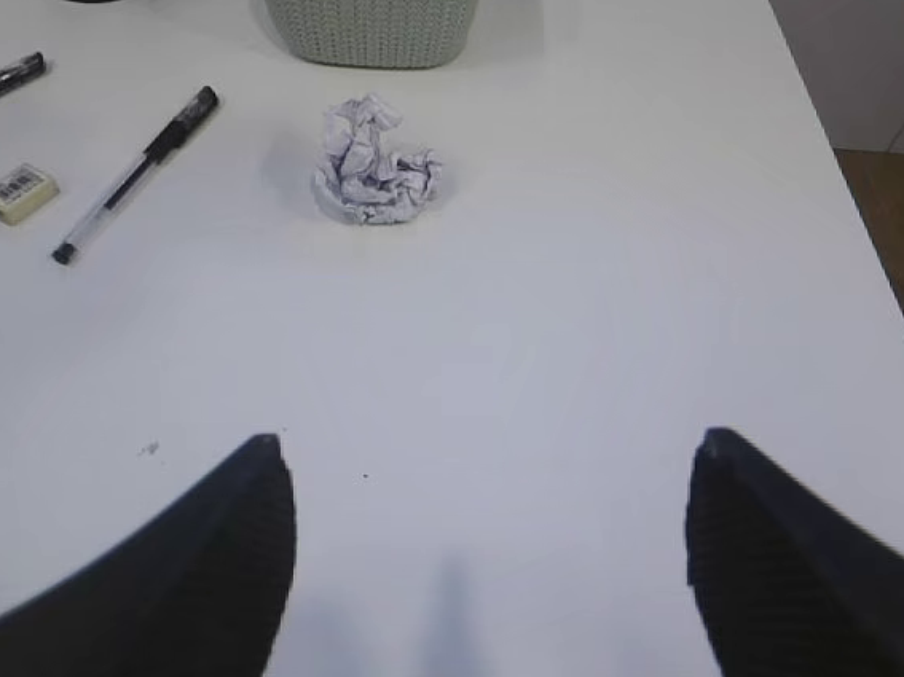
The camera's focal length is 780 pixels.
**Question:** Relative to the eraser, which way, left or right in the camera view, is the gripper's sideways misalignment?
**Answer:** right

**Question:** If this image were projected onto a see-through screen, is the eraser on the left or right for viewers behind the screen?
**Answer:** right

